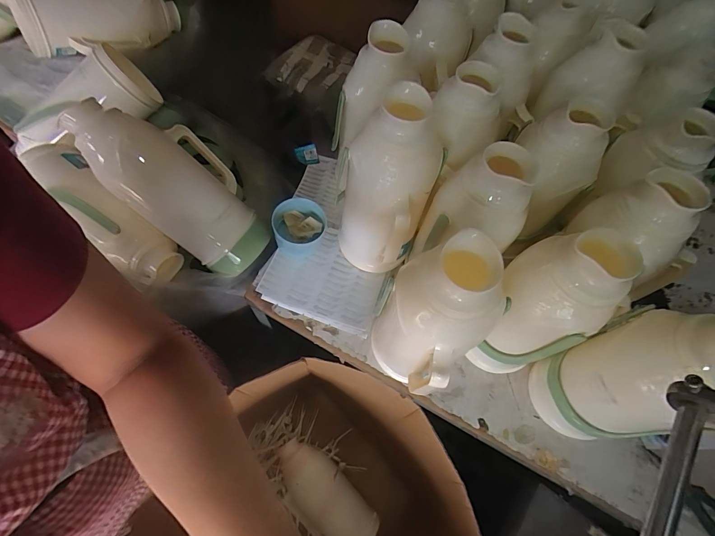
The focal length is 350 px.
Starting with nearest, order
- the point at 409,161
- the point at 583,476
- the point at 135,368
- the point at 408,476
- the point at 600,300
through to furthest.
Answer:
the point at 135,368 → the point at 600,300 → the point at 409,161 → the point at 583,476 → the point at 408,476

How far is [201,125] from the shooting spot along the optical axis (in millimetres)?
1025

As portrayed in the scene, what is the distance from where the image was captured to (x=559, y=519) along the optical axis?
0.635 metres

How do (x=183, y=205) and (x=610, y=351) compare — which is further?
(x=183, y=205)

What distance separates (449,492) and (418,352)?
0.457m

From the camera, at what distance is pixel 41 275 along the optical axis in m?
0.207

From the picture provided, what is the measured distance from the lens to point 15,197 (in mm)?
202

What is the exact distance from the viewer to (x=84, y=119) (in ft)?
2.030

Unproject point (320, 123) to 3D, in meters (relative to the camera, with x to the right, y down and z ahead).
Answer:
(-0.153, -0.592, 1.451)

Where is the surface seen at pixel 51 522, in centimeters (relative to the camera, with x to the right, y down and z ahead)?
(-28.9, 24.0, 33.4)

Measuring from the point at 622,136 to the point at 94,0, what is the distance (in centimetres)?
121.6

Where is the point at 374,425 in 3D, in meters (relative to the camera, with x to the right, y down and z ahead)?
(0.058, 0.539, 1.212)

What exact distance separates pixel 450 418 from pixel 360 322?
9.73 inches

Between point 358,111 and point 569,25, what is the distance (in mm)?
432

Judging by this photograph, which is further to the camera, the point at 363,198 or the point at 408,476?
the point at 408,476

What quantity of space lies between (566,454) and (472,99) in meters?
0.636

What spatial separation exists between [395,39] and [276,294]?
516 millimetres

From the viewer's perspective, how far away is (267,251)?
760 mm

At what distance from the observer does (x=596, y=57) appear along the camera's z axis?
60.7 centimetres

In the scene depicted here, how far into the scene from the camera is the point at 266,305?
73.4 cm

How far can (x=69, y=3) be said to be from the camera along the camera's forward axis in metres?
0.833

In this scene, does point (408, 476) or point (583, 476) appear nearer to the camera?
point (583, 476)

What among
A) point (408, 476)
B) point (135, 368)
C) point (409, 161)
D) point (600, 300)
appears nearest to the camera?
point (135, 368)
